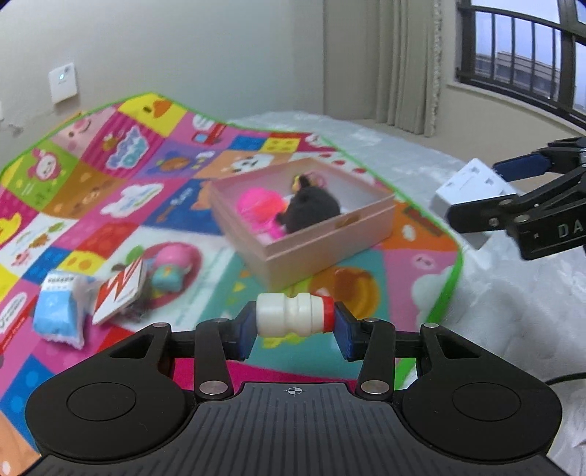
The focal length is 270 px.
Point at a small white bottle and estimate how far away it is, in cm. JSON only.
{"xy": [293, 315], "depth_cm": 13.4}
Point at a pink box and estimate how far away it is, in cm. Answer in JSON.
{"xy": [311, 249], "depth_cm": 29.7}
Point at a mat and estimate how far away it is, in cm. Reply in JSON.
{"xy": [154, 190], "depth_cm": 53.3}
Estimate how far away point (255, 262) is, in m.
0.297
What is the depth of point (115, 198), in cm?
52.1
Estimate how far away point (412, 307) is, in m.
0.269
